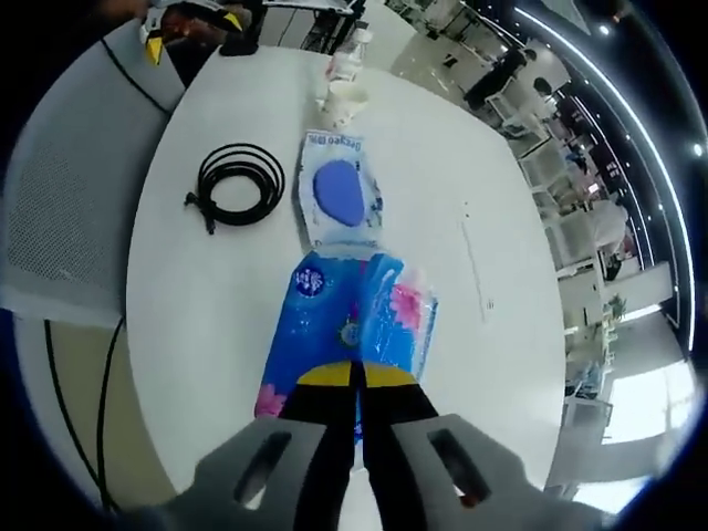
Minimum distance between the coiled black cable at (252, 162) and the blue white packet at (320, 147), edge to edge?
Approx. 2 centimeters.
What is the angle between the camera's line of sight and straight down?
Approx. 29 degrees.
